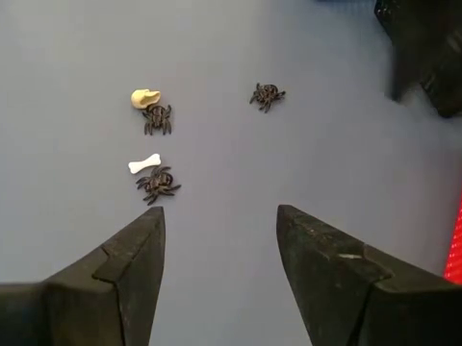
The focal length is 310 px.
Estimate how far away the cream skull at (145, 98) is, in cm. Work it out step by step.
Physical size ≈ 2.5 cm
Edges: (130, 98), (160, 98)
Size in the image = 160 - 130 = 30 px
Distance = focal length * physical size / size in the image = 310 * 2.5 / 30 = 25.8 cm
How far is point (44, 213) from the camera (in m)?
0.236
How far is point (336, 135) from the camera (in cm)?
25.3
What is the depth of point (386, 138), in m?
0.249
